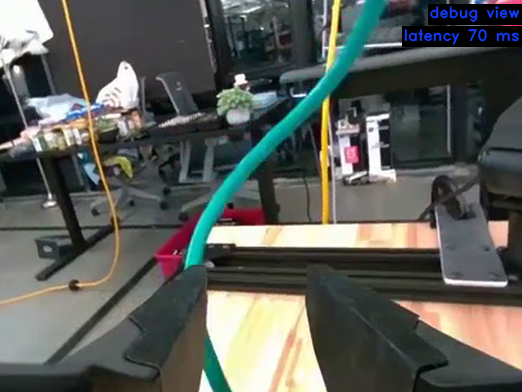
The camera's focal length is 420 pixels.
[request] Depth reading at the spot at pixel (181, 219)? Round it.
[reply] 3.0 meters
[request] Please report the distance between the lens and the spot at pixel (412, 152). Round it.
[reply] 3.4 meters
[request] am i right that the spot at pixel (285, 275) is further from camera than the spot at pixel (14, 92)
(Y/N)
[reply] N
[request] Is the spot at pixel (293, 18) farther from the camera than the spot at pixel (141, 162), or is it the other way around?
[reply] the spot at pixel (141, 162)
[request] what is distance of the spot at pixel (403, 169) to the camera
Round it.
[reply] 3.3 meters
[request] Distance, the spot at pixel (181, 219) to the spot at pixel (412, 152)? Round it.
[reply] 1.8 meters
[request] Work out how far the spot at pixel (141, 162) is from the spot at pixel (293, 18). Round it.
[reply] 2.7 meters
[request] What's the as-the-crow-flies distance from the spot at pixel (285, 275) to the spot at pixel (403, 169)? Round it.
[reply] 3.0 meters
